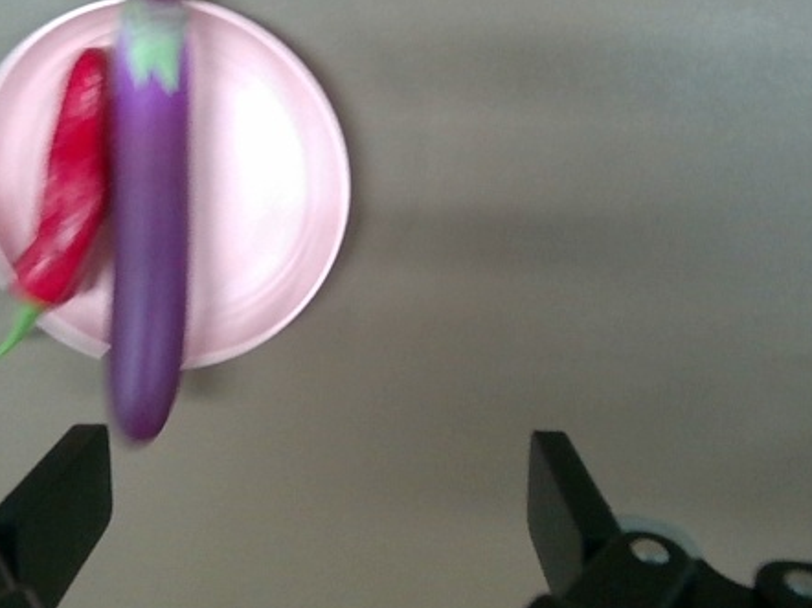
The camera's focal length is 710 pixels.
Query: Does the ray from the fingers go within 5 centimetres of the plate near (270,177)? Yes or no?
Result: No
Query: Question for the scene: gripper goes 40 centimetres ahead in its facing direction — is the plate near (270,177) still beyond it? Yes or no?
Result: No
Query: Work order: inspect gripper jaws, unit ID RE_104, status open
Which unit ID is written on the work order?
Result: RE_104
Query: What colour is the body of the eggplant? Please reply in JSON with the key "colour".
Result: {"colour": "purple"}
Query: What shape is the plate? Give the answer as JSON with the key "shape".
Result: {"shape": "round"}
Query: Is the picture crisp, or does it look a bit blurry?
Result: A bit blurry
